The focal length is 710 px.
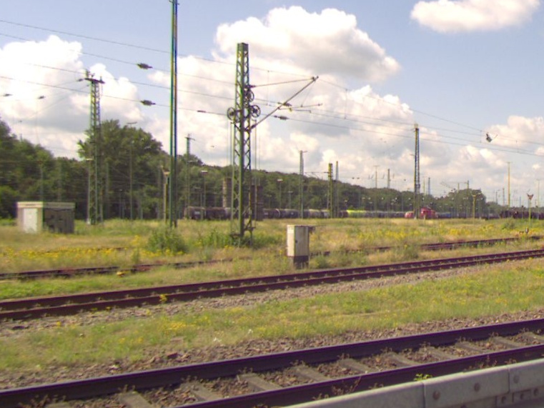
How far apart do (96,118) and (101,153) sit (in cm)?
273

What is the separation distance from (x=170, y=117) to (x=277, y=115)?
202 inches

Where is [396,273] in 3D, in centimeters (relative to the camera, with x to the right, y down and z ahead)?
(359, 193, 2012)

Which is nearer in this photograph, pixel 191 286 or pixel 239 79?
pixel 191 286

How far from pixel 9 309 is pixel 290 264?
1055 cm

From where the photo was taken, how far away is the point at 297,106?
99.1 ft

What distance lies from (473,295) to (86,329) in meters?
7.12

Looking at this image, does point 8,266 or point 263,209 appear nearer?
point 8,266

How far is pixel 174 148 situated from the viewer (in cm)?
3130

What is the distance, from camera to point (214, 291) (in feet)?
50.5

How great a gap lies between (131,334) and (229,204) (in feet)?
70.6

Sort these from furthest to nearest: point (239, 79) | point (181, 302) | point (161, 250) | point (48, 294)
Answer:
point (239, 79) → point (161, 250) → point (48, 294) → point (181, 302)

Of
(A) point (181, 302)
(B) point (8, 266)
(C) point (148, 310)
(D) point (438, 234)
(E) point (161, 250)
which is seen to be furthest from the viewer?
(D) point (438, 234)

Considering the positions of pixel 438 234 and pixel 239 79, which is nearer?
pixel 239 79

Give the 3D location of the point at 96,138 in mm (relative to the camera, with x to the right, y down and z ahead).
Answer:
(-13952, -5151, 61491)

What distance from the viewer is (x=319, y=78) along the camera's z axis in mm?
29830

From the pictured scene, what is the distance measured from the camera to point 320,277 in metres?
20.0

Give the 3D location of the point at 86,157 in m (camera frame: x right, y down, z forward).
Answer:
(-14.73, -3.64, 61.31)

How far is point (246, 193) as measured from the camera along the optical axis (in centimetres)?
3255

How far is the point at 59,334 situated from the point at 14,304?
442 cm

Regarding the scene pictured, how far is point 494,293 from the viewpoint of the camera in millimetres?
13458

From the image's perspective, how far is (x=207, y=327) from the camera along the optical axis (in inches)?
416

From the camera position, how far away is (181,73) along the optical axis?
97.1ft
